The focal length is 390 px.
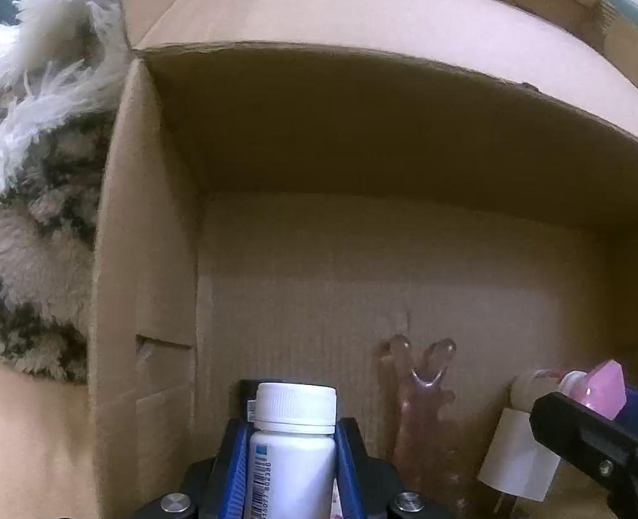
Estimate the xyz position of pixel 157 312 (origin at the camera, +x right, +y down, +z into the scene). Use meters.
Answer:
(-0.054, 0.017, 0.120)

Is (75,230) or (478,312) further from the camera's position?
(478,312)

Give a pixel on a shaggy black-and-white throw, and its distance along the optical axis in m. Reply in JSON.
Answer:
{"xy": [8, 228], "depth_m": 0.139}

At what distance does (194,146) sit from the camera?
0.480ft

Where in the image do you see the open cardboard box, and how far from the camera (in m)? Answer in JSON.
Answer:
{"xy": [421, 203], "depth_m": 0.205}

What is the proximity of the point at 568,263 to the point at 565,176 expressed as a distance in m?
0.080

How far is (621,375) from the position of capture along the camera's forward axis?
0.124 meters

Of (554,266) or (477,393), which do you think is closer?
(477,393)

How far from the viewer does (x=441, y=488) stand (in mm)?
164

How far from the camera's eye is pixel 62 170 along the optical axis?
0.141 m

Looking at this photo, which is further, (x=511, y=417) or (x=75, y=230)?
(x=511, y=417)

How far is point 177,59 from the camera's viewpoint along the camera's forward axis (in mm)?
98

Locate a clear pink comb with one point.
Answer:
(421,403)

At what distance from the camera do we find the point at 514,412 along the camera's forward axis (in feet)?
0.555

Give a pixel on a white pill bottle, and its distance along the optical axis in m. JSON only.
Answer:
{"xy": [293, 466], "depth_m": 0.095}

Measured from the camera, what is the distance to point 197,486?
7.7cm

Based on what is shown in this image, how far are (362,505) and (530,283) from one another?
7.17 inches

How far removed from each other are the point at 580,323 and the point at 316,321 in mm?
170

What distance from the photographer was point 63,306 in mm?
148

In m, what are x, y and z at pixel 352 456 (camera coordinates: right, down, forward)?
(0.010, 0.051, 0.092)

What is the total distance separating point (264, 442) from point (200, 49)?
0.115m
